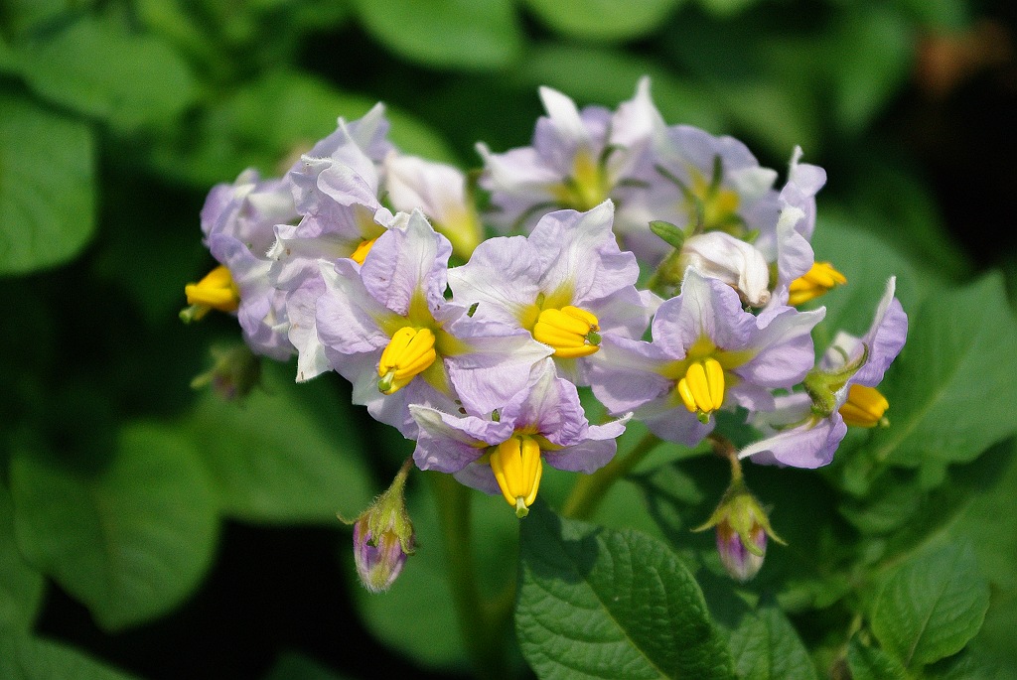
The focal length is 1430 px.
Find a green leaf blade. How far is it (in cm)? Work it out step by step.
Position in the image: (611, 606)
Opposite edges: (521, 561), (731, 669)
Size in the image = sqrt((731 - 521)^2 + (669 - 561)^2) = 236 px
Actual size: about 2.6 cm
Distance = focal length * actual size / size in the image = 1430 * 2.6 / 236 = 15.8 cm
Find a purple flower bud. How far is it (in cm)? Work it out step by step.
Position in the image: (383, 537)
Opposite edges: (371, 592), (407, 459)
Size in the image = sqrt((407 - 371)^2 + (592 - 459)^2) = 138 px
Actual size: about 1.5 cm
Distance = focal length * actual size / size in the image = 1430 * 1.5 / 138 = 15.5 cm
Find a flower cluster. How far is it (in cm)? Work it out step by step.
Position in the image: (550, 293)
Opposite edges: (215, 257), (906, 329)
Size in the image = sqrt((906 - 215)^2 + (329 - 257)^2) = 695 px
Actual size: about 7.5 cm
Distance = focal length * actual size / size in the image = 1430 * 7.5 / 695 = 15.4 cm
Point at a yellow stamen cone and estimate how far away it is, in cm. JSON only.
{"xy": [517, 472], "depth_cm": 14.6}
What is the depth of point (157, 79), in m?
0.214
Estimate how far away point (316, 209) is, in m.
0.154
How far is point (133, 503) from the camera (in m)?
0.214
